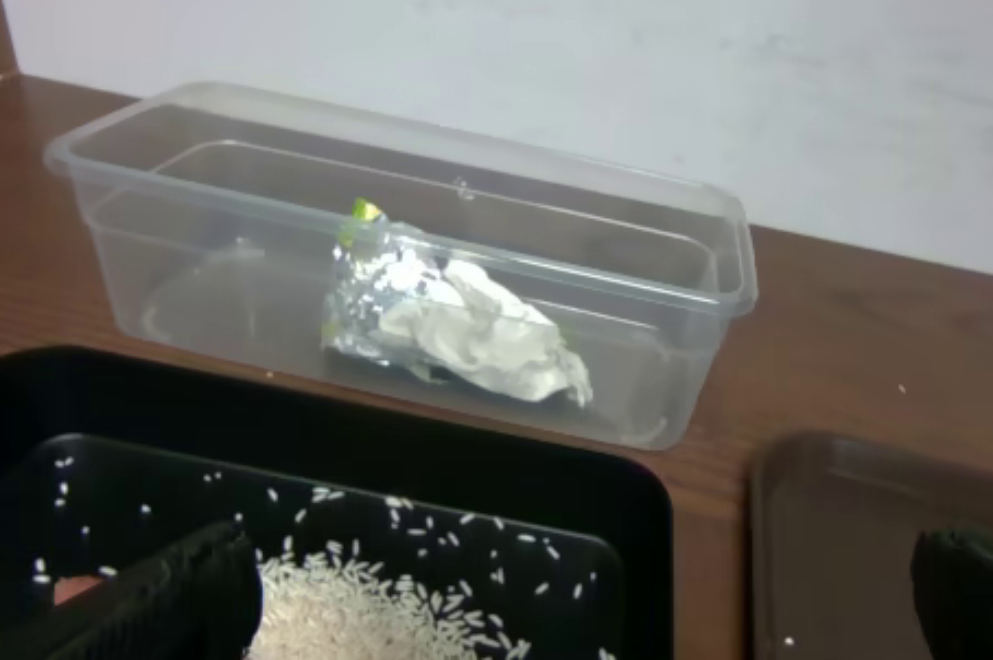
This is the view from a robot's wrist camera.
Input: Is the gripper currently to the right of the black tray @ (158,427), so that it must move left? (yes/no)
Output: Yes
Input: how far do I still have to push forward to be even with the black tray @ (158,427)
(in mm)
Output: 172
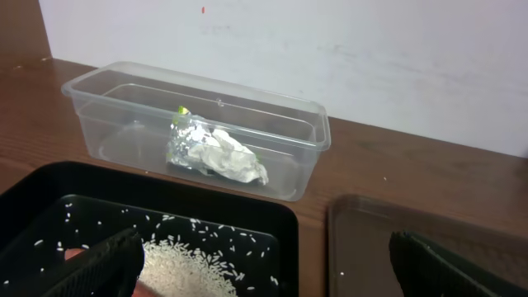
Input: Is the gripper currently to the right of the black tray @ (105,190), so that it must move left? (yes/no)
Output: Yes
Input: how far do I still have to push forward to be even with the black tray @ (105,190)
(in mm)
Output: 172
